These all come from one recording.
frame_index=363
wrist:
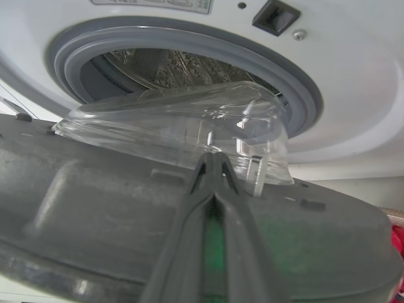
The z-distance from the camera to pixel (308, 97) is 237 millimeters.
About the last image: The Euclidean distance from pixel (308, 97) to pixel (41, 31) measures 253 millimeters.
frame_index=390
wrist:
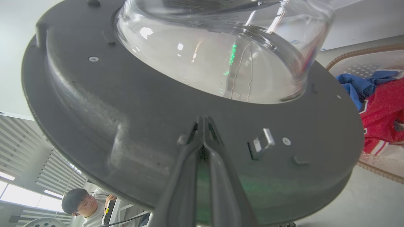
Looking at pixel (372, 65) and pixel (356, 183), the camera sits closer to pixel (372, 65).
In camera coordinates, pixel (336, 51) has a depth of 528 millimeters.
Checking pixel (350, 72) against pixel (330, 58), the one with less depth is pixel (350, 72).
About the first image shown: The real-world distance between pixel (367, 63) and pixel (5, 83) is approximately 390 millimeters.
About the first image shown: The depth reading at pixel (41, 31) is 196 millimeters.
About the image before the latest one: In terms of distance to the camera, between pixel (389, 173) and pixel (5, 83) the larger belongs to pixel (389, 173).
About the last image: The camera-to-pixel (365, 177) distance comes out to 404 millimeters.
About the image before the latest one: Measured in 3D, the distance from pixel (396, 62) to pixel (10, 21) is 287 millimeters.
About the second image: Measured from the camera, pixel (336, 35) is 429 millimeters away.
